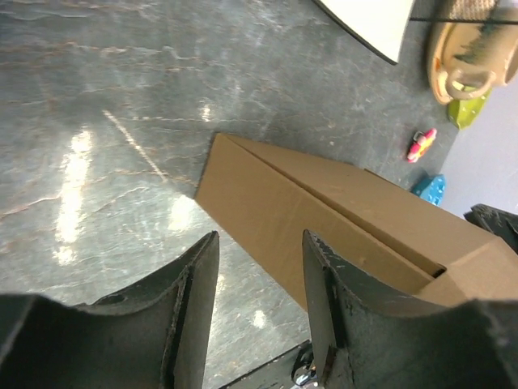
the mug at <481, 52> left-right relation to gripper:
right
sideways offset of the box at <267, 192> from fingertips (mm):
4 to the right
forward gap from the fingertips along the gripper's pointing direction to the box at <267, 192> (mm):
56
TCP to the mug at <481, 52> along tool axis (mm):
326
